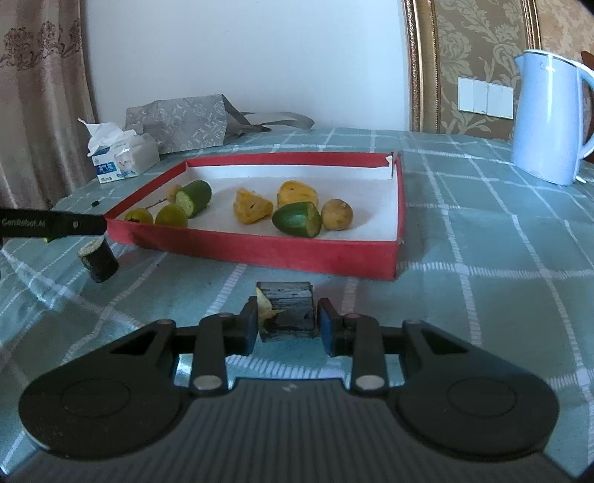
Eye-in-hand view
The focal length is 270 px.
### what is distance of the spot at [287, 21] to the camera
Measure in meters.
0.633 m

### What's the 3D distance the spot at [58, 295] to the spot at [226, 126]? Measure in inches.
18.5 in

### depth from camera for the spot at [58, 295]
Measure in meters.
0.210 m

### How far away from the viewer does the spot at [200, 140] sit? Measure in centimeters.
56.5 cm

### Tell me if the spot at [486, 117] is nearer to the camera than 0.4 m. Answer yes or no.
No

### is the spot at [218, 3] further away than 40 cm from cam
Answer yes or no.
Yes

